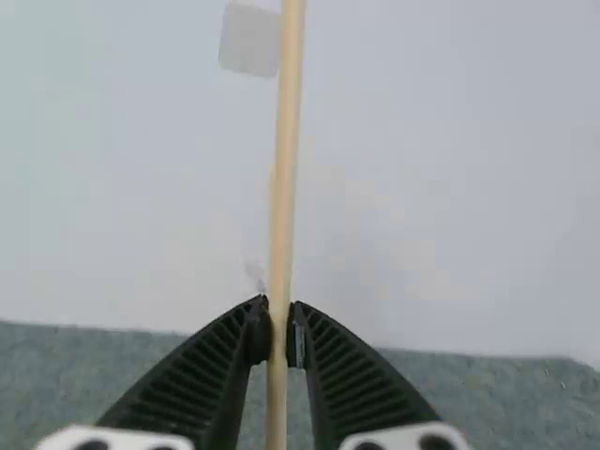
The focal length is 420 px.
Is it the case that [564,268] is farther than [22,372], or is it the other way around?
[564,268]

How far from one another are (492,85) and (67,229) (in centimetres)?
49.1

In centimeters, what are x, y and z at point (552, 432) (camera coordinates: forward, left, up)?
(49.0, -28.2, -24.0)

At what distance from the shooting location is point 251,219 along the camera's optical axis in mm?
493

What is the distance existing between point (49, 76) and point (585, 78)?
0.538m

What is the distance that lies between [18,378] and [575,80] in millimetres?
661

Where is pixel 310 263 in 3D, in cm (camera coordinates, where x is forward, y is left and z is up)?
(52.6, -0.2, -4.8)

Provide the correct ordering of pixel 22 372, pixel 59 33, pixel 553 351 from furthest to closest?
pixel 553 351 > pixel 22 372 > pixel 59 33

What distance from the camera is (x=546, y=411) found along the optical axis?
515mm

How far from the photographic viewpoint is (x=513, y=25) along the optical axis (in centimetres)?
40.7

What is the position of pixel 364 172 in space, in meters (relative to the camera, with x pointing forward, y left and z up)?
(0.472, -0.061, 0.059)

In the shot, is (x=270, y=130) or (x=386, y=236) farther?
(x=386, y=236)

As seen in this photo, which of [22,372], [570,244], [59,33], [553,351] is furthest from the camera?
[553,351]

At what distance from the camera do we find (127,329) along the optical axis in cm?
53.3

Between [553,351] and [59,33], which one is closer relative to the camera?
[59,33]

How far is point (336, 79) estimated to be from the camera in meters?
0.425

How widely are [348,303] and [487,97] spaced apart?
29.6 cm

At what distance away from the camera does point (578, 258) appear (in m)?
0.543

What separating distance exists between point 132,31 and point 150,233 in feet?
0.708

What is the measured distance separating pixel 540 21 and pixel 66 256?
1.865 feet

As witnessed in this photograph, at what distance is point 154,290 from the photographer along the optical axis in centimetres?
53.2

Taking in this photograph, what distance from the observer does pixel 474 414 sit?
49.7cm

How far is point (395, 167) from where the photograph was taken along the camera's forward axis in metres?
0.471
